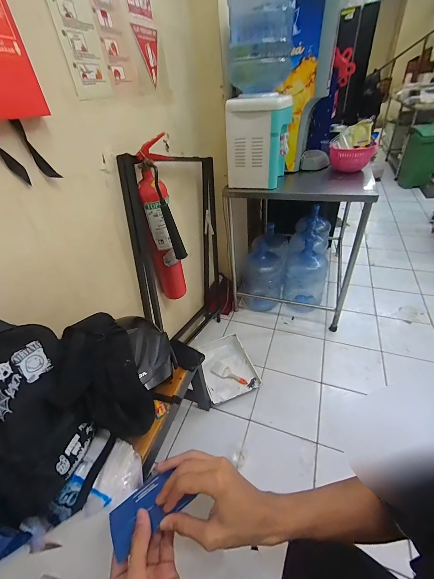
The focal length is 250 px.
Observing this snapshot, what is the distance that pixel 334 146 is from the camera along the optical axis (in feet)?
4.527

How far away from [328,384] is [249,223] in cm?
165.0

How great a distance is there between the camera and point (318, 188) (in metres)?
1.605

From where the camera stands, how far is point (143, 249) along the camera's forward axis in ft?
3.379

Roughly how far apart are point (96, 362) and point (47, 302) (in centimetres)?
23.1

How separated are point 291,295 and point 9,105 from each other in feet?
5.439

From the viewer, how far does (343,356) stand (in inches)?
56.00

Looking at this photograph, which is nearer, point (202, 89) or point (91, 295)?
point (91, 295)

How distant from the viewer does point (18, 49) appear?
52.2 centimetres

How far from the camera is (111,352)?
682 mm

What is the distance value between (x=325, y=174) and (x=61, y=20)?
140.2cm

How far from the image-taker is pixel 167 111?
1.082 meters

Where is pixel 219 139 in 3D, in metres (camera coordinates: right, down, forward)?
(0.012, -0.860, 1.432)

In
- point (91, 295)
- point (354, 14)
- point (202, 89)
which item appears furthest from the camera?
point (354, 14)

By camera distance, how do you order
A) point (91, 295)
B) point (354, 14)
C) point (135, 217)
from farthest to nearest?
point (354, 14)
point (135, 217)
point (91, 295)

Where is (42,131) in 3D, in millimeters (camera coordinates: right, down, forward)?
(-440, -396, 627)

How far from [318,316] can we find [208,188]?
1103 millimetres

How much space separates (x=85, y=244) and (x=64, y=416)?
48.9 centimetres

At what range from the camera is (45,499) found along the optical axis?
1.794ft

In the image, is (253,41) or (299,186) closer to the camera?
(253,41)

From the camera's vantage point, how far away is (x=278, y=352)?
5.184 ft

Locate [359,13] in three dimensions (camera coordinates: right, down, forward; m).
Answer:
(0.814, -1.578, 1.428)
